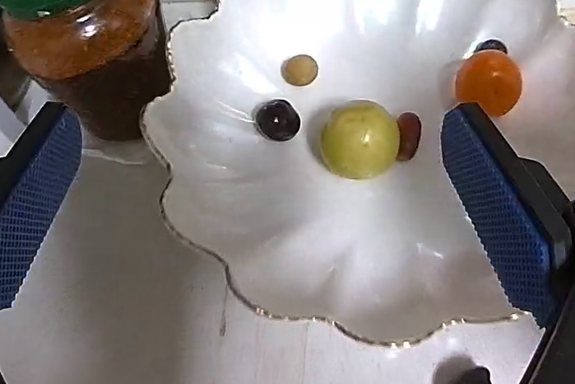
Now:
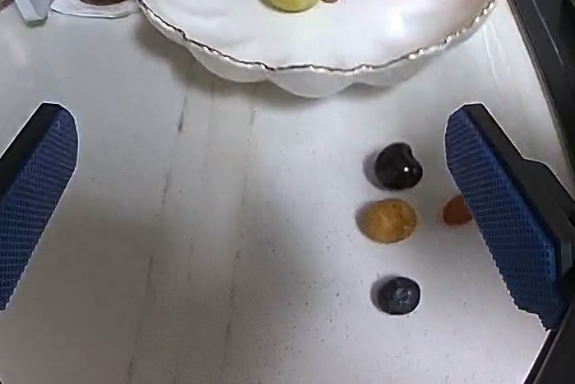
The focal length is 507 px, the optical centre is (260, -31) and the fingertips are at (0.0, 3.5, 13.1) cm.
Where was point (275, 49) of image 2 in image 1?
[335, 235]
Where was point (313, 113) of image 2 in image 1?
[381, 344]
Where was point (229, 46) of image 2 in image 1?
[276, 235]
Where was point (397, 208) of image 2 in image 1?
out of view
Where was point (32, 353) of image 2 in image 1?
out of view
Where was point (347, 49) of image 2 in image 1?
[424, 234]
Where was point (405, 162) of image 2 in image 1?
out of view
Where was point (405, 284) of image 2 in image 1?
out of view
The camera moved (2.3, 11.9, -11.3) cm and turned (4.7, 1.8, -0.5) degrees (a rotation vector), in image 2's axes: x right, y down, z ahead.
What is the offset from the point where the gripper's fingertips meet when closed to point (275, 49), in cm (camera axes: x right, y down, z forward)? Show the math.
Match in image 1: (335, 235)
Lens distortion: too large to triangulate
Estimated depth ≈ 36.7 cm
Right of the camera = (x - centre x) · depth / focal length = (275 - 260) · 36.7 / 507 = 1.1 cm
Down from the camera = (y - centre y) · depth / focal length = (49 - (-31)) · 36.7 / 507 = 5.8 cm
Offset = (right, down, depth) - fingertips = (1.1, 5.8, 36.7) - (0.0, 3.5, 13.1) = (1.1, 2.3, 23.6) cm
Between the fingers? no
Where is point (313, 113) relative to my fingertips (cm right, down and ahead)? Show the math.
Match in image 1: (381, 344)
Lens distortion: too large to triangulate
Estimated depth ≈ 32.9 cm
Right of the camera ≈ 3.5 cm
Down from the camera ≈ 9.6 cm
Offset = (right, down, depth) - fingertips = (3.5, 9.6, 32.9) - (0.0, 3.5, 13.1) = (3.5, 6.1, 19.8) cm
Between the fingers? no
